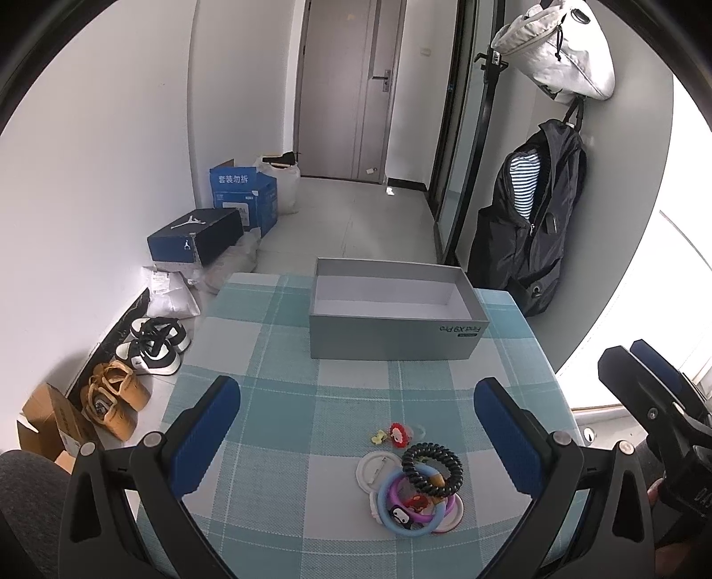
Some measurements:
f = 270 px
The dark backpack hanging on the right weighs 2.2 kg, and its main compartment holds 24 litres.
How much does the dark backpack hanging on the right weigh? The dark backpack weighs 2.2 kg.
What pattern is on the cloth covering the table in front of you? It has a checked pattern of teal and pale grey squares.
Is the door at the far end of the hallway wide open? No, the door at the far end of the hallway is closed.
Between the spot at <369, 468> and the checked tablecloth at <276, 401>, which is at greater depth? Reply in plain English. Seen from the camera, of the spot at <369, 468> and the checked tablecloth at <276, 401> the further one is the checked tablecloth.
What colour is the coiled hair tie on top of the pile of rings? Black
